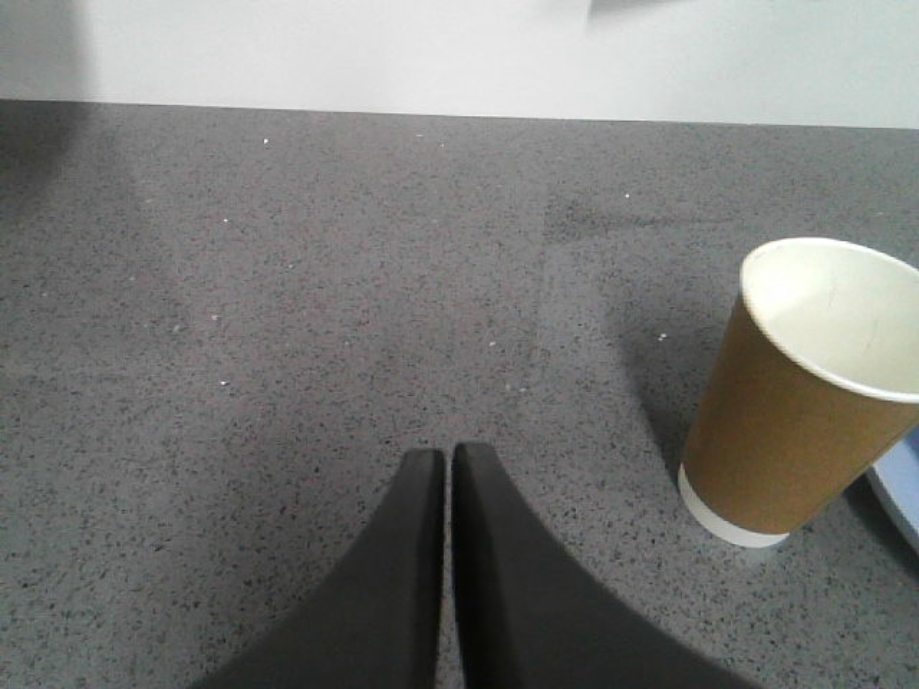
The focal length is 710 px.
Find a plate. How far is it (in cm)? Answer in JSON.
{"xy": [895, 472], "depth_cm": 35.6}
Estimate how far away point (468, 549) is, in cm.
9.4
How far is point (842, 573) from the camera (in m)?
0.33
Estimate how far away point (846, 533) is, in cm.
35.0
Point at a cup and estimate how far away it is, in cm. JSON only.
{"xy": [812, 394], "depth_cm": 26.3}
